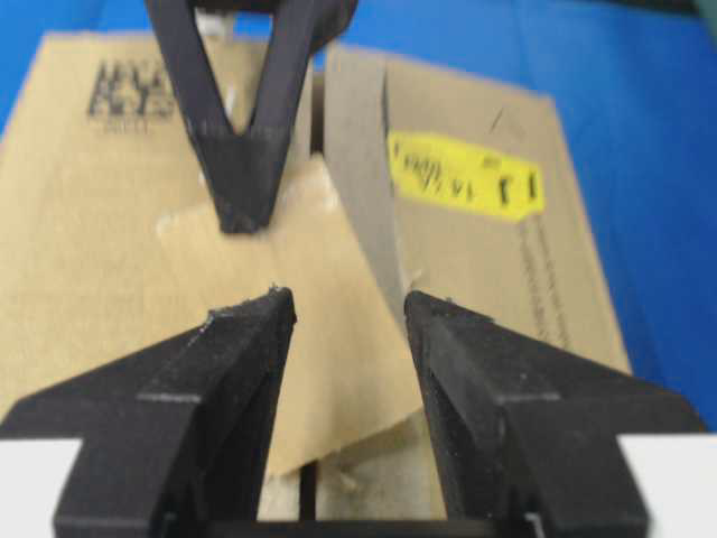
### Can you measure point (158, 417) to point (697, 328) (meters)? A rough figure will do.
0.37 m.

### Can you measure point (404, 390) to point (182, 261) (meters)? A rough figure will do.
0.08 m.

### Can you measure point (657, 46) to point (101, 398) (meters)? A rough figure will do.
0.56 m.

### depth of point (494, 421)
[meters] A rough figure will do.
0.09 m.

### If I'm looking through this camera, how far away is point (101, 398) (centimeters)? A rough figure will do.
10 cm.

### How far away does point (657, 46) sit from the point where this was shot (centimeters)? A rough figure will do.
55 cm.

